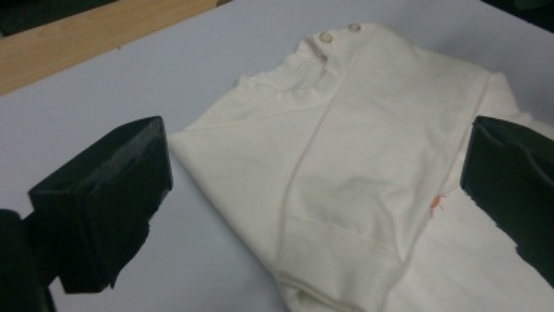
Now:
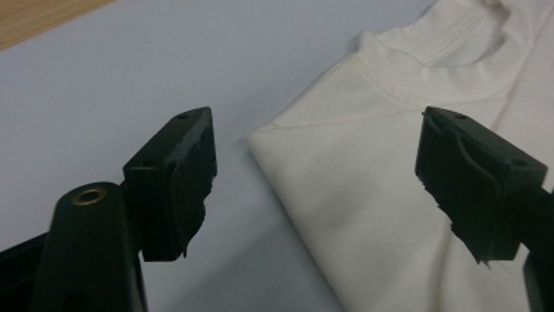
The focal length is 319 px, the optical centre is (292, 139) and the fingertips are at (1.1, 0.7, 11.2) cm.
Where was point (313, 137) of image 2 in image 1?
[209, 135]
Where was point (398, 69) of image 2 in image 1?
[262, 94]
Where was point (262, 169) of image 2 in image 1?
[177, 157]
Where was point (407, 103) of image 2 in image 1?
[268, 113]
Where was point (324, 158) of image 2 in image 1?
[217, 146]
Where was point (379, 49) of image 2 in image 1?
[250, 84]
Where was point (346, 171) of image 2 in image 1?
[231, 152]
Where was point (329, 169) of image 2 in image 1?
[220, 152]
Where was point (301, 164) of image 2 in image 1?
[202, 151]
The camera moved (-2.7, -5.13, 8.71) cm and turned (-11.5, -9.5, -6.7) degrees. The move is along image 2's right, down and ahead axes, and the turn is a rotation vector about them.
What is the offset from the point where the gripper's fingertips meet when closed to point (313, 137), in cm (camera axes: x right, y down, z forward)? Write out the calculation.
Same point in image 1: (209, 135)
Lens distortion: small
Without the rotation = (209, 135) rotated by (11.5, 9.5, 6.7) degrees = (267, 64)
Disparity in y = 64 - 137 = -73 px
Pixels from centre = 64 - 139 = -75 px
Depth = (focal length * move down - pixels from centre * move ahead) / disparity = (319 * (-5.13) - (-75) * 8.71) / (-73) = (-1636.47 - (-653.25)) / (-73) = -983.22 / (-73) = 13.5 cm
Right of the camera = (x - centre x) * depth / focal length = (313 - 292) * 13.5 / 319 = 0.9 cm
Down from the camera = (y - centre y) * depth / focal length = (137 - 139) * 13.5 / 319 = -0.1 cm
From the fingertips = (right, down, depth) - fingertips = (0.9, -0.1, 13.5) - (1.1, 0.7, 11.2) = (-0.2, -0.8, 2.3) cm
Between the fingers? no
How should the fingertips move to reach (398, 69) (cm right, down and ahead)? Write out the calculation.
Same point in image 1: (262, 94)
Lens distortion: small
Without the rotation = (262, 94) rotated by (11.5, 9.5, 6.7) degrees = (325, 26)
Disparity in x = 325 - 398 = -73 px
Pixels from centre = 325 - 292 = 33 px
Depth = (focal length * move right - pixels from centre * move ahead) / disparity = (319 * (-2.7) - 33 * 8.71) / (-73) = (-861.3 - 287.43) / (-73) = -1148.73 / (-73) = 15.7 cm
Right of the camera = (x - centre x) * depth / focal length = (398 - 292) * 15.7 / 319 = 5.2 cm
Down from the camera = (y - centre y) * depth / focal length = (69 - 139) * 15.7 / 319 = -3.4 cm
From the fingertips = (right, down, depth) - fingertips = (5.2, -3.4, 15.7) - (1.1, 0.7, 11.2) = (4.1, -4.1, 4.5) cm
Between the fingers? no
